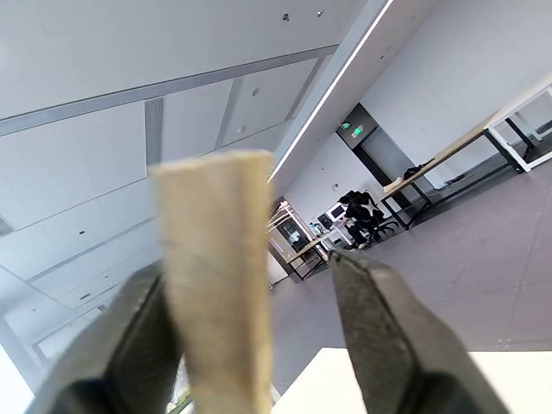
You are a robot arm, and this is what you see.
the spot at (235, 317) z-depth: 7 cm
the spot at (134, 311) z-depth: 6 cm
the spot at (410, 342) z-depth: 5 cm
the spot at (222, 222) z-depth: 7 cm
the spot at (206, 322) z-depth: 7 cm
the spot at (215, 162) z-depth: 6 cm
